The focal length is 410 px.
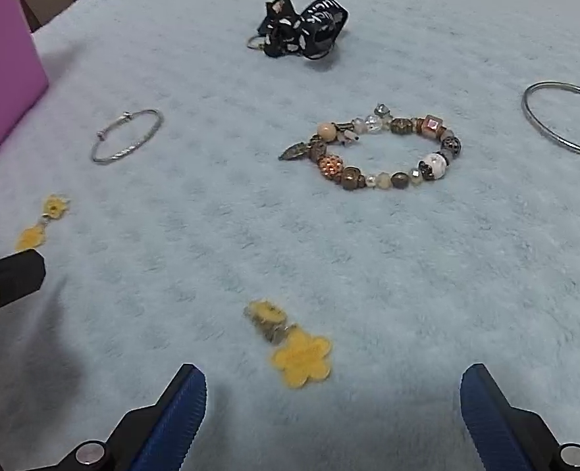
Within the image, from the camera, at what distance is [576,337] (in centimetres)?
11.7

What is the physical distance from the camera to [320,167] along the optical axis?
18.5cm

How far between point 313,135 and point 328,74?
0.07 meters

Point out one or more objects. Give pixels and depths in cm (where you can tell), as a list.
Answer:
- thin bangle (126, 135)
- plain bangle (574, 118)
- bow clip (305, 29): 23.0 cm
- beaded bracelet (378, 154)

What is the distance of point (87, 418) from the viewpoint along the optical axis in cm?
13.2

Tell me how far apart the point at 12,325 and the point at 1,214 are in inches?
3.99

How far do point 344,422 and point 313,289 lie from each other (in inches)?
2.03

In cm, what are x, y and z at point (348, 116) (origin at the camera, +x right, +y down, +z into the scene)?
(3.1, -6.5, 21.2)

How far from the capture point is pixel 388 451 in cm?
11.0

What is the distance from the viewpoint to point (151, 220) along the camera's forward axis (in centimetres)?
18.9

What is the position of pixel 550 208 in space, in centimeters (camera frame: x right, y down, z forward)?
(11.5, -1.5, 15.3)

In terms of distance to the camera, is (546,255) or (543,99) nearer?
(546,255)

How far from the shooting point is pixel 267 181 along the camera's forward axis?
7.48 inches

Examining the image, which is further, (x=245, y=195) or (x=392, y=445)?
(x=245, y=195)

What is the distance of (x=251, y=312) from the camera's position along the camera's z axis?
143 millimetres

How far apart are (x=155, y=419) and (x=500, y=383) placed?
107mm

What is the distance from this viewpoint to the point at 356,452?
0.11 metres

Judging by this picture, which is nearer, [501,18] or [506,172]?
[506,172]
